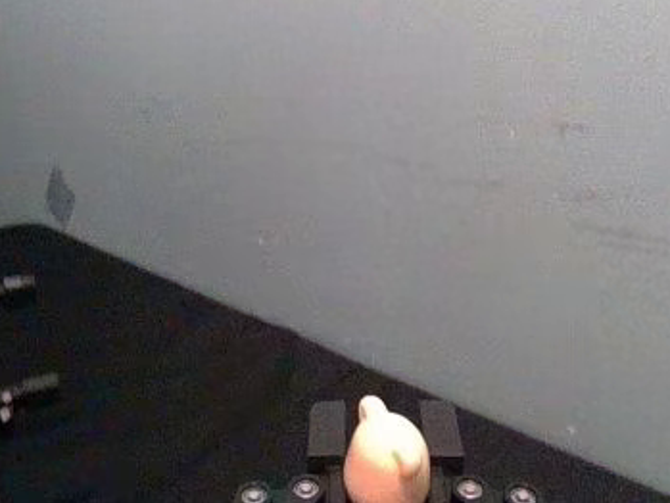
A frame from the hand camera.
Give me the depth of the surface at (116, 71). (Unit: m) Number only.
0.708
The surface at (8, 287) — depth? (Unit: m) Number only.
0.452
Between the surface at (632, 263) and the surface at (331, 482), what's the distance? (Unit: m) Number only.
0.341
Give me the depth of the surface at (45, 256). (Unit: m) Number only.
0.826
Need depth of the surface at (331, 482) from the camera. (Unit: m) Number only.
0.143
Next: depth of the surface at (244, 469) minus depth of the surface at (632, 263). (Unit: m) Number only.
0.069
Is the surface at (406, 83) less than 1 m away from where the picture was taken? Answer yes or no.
yes
